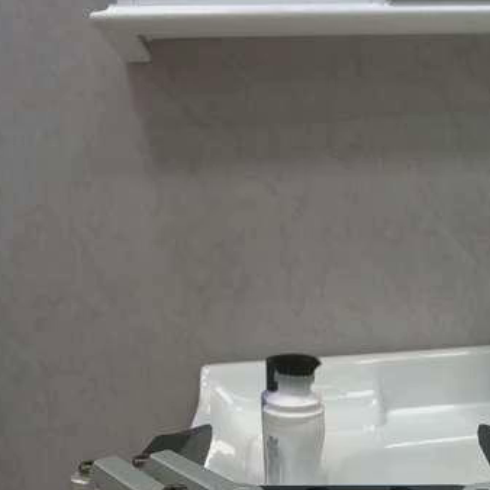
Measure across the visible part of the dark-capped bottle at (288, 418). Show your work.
Real size ≈ 4.1 cm
Opposite edges: (261, 418), (324, 418)
Apparent size = 324 − 261 = 63 px
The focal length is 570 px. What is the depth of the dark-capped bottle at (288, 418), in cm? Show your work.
Depth = focal length × real size / apparent size = 570 × 4.1 / 63 = 37.1 cm
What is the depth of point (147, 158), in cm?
68.9
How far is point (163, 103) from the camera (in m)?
0.682
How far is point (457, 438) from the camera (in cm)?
63.5
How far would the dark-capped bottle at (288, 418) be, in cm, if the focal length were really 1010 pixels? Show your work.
Depth = focal length × real size / apparent size = 1010 × 4.1 / 63 = 65.7 cm
